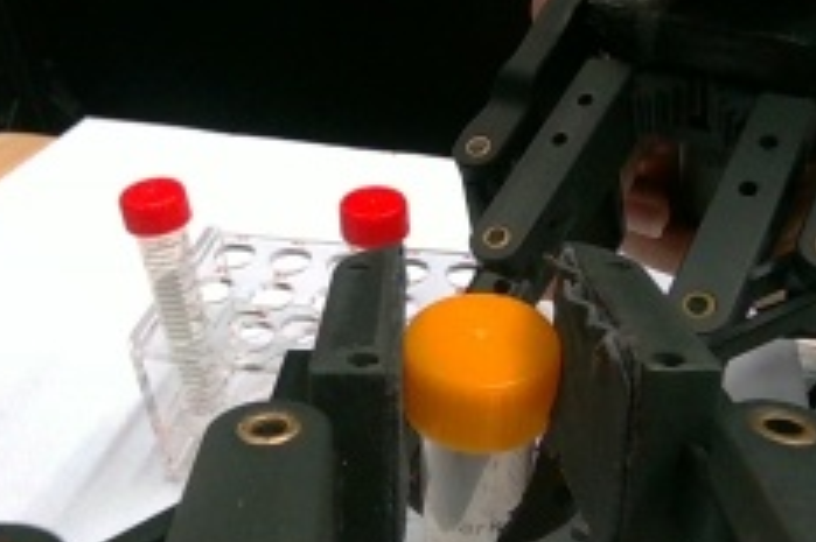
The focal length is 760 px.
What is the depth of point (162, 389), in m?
0.28
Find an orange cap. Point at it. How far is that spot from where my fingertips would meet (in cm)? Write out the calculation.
Where the fingertips would meet: pixel (474, 334), depth ≈ 11.4 cm
Orange cap: pixel (478, 337), depth ≈ 9.0 cm
Ahead = object depth - fingertip depth = 9.0 - 11.4 = -2.4 cm
Right of the fingertips ≈ -0.1 cm
Down from the fingertips ≈ -0.1 cm
Straight-line distance = √(ahead² + right² + down²) = √((-2.4)² + (-0.1)² + (-0.1)²) = 2.4 cm
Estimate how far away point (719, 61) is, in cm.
14.5
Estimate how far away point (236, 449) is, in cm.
6.7
